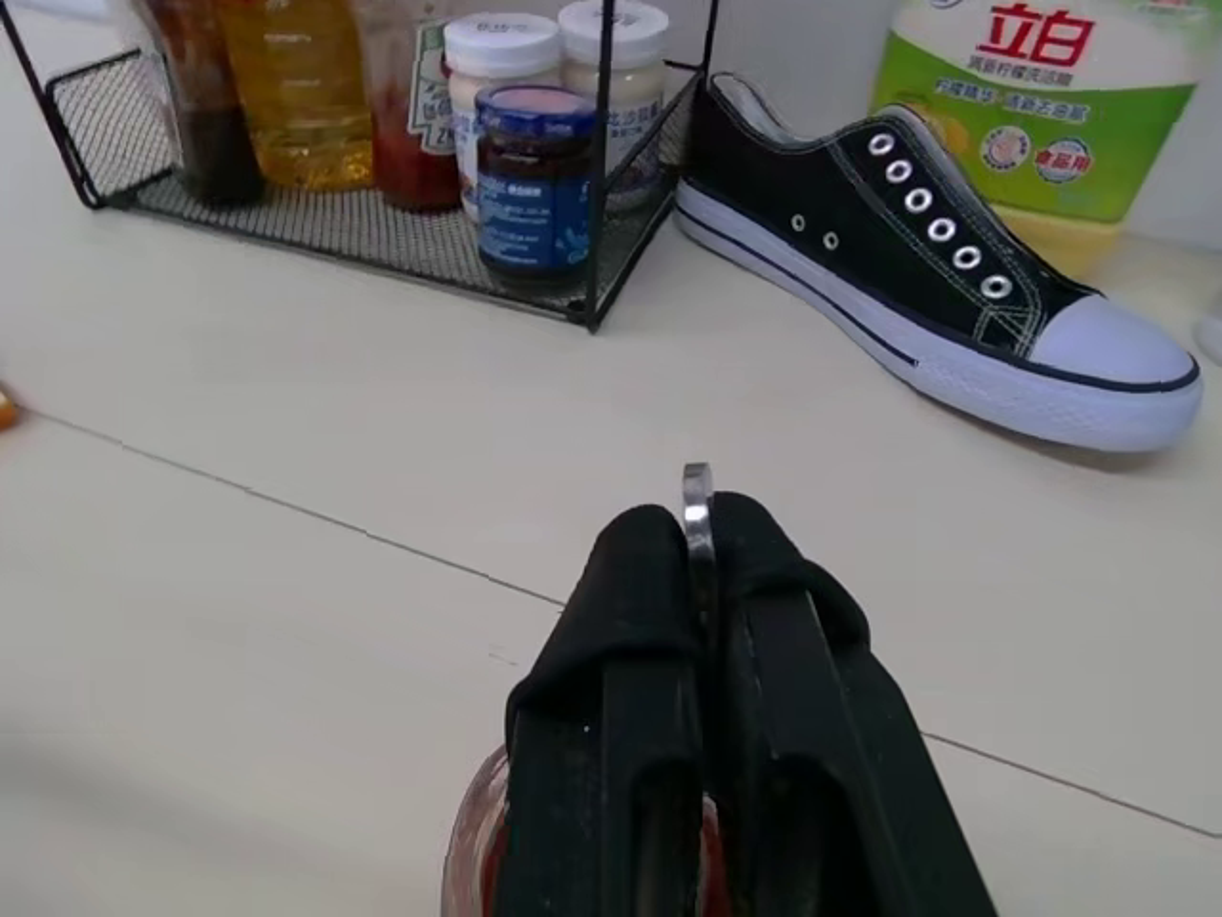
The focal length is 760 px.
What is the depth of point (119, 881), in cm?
17.9
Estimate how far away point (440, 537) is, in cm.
26.2
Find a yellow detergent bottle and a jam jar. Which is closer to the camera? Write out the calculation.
Yellow detergent bottle: at (1054, 100), depth ≈ 35.4 cm
Jam jar: at (537, 128), depth ≈ 32.1 cm
Compare the depths: 32.1 < 35.4
Closer: jam jar
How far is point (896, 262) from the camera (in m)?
0.34
